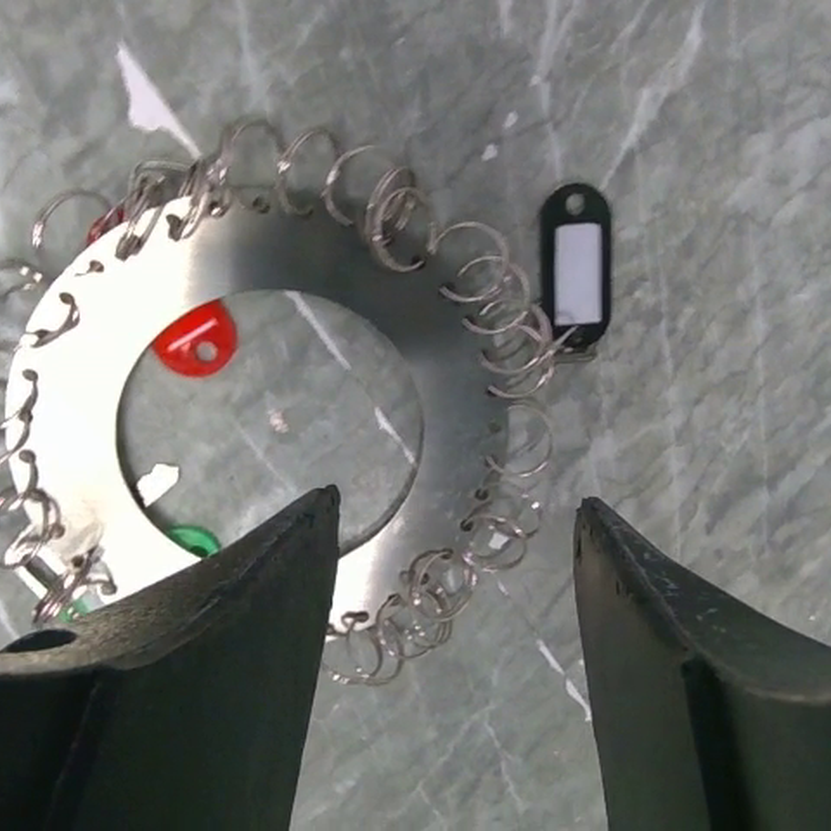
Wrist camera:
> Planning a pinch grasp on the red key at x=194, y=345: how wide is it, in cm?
2.2cm
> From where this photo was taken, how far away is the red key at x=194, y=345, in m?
0.208m from the camera.
